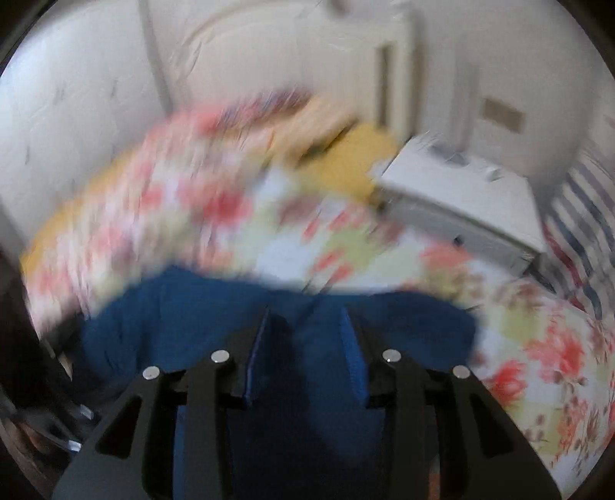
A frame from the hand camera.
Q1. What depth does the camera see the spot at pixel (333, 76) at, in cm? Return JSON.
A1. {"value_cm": 77.4}

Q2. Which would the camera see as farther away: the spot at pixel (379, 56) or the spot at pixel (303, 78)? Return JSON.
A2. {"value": "spot at pixel (303, 78)"}

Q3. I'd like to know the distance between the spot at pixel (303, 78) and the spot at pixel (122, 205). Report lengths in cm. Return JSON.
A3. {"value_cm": 92.9}

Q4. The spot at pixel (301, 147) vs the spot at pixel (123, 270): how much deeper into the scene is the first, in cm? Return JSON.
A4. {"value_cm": 44.9}

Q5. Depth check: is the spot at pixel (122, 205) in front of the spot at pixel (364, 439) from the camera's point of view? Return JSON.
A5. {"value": false}

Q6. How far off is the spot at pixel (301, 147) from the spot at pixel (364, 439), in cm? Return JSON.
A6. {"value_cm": 75.8}

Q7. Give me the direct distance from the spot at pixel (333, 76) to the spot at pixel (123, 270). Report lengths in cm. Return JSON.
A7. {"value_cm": 97.8}

